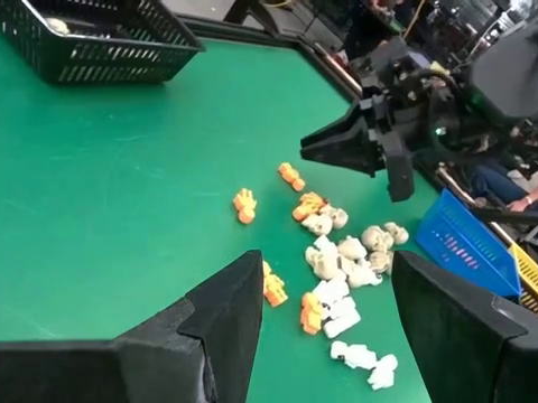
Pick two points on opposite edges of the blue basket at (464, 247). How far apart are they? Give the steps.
Real size ≈ 15.0 cm
Edges: (427, 212), (516, 297)
Apparent size = sqrt((516 - 427)^2 + (297 - 212)^2) = 123 px
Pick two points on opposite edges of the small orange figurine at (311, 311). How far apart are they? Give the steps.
Real size ≈ 3.0 cm
Edges: (311, 293), (311, 334)
Apparent size = 334 - 293 = 41 px
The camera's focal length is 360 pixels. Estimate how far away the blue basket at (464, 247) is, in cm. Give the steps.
Depth = focal length * real size / apparent size = 360 * 15.0 / 123 = 43.9 cm
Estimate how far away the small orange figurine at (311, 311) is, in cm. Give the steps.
Depth = focal length * real size / apparent size = 360 * 3.0 / 41 = 26.3 cm
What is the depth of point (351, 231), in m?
0.411
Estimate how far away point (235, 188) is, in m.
0.330
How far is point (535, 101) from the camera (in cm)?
28.2
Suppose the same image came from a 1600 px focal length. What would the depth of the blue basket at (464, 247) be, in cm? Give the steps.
Depth = focal length * real size / apparent size = 1600 * 15.0 / 123 = 195.1 cm
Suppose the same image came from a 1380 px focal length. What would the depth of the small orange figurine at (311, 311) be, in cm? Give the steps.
Depth = focal length * real size / apparent size = 1380 * 3.0 / 41 = 101.0 cm
